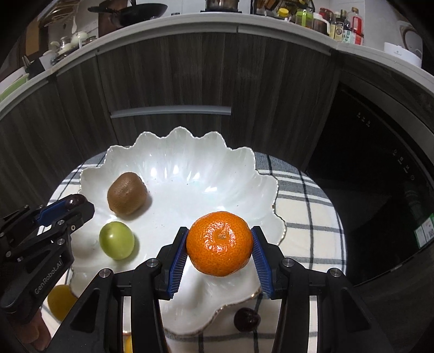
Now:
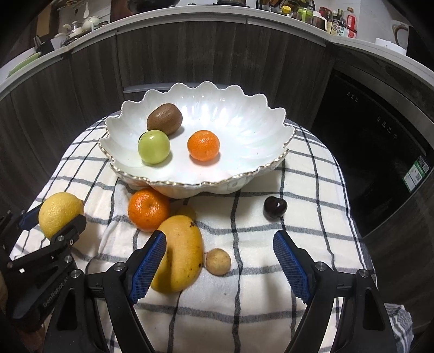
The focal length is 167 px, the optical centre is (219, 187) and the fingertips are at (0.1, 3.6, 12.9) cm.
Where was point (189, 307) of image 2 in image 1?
out of view
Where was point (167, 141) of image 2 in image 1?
[129, 233]
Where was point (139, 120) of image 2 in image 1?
[102, 192]
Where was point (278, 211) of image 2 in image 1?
[250, 326]
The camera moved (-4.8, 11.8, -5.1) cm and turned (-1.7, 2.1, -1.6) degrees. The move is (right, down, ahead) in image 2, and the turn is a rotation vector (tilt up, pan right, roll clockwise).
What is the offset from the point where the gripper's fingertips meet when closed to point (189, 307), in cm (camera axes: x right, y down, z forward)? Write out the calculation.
In image 1: out of view, so can't triangulate
Depth by eye ≈ 12.4 cm
Right of the camera ≈ -2.7 cm
Down from the camera ≈ 11.1 cm
From the fingertips = (right, down, depth) - fingertips = (-2.7, 11.1, 12.4) - (0.1, 3.6, 12.9) = (-2.8, 7.5, -0.5) cm
Would closing now pinch that exact spot? no
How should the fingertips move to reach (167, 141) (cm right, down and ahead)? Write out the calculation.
In image 1: (129, 233)
Lens distortion: too large to triangulate
Depth by eye ≈ 22.2 cm
Right of the camera ≈ -7.3 cm
Down from the camera ≈ -6.5 cm
From the fingertips = (right, down, depth) - fingertips = (-7.3, -6.5, 22.2) - (0.1, 3.6, 12.9) = (-7.4, -10.1, 9.3) cm
Would closing now pinch that exact spot? no
